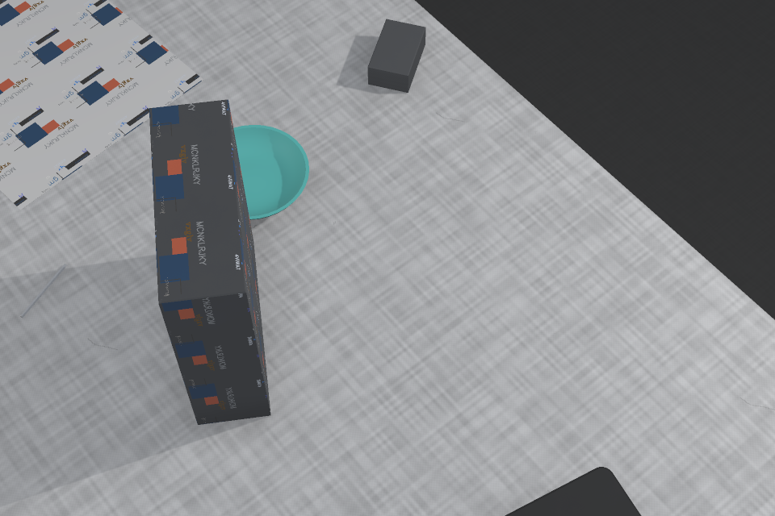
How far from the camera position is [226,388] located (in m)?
0.924

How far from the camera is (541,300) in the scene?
1030 mm

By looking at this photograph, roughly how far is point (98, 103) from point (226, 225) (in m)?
0.364

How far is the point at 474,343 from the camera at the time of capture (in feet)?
3.307

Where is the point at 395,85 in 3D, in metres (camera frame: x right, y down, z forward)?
(0.007, -0.161, 1.145)

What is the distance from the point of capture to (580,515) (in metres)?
0.917

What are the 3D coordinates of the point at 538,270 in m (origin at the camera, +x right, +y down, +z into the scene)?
(0.128, 0.011, 1.045)

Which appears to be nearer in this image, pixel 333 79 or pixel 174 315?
pixel 174 315

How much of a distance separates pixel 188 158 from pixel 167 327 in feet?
0.404

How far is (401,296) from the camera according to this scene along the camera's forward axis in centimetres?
103.3

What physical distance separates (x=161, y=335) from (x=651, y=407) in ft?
1.310

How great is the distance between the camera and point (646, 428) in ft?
3.173

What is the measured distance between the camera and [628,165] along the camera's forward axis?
2239mm

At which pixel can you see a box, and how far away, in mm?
(396, 56), 1140 mm

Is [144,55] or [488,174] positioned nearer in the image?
[488,174]

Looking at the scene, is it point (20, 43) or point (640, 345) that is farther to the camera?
point (20, 43)

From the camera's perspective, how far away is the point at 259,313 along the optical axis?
996mm

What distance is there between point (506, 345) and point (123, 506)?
0.327 metres
